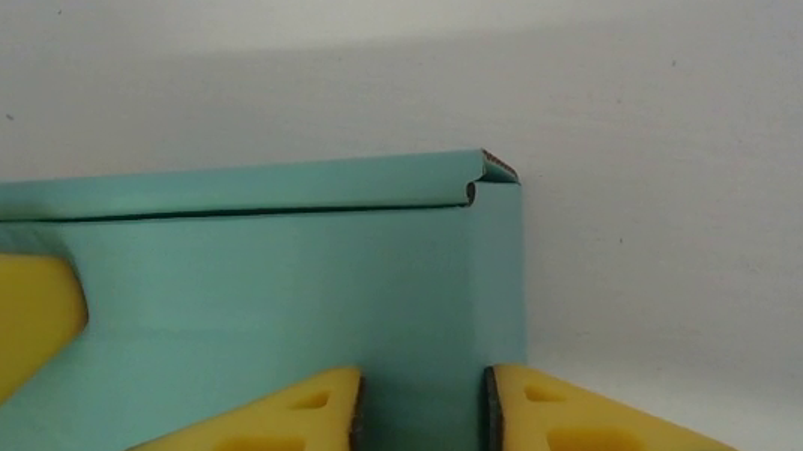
In which direction and by how much should the end effector translate sideways to align with the teal paper box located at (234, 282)? Reply in plain English.
Answer:
It's 3.2 centimetres left.
State the up/down offset of the teal paper box from the gripper's pointing line in the end effector's frame. Reply in plain English.
Answer:
Nudge it 1.5 centimetres up.
Tell me the distance from the camera to the teal paper box. Reply in plain English.
Answer:
Roughly 9.7 centimetres from the viewpoint.
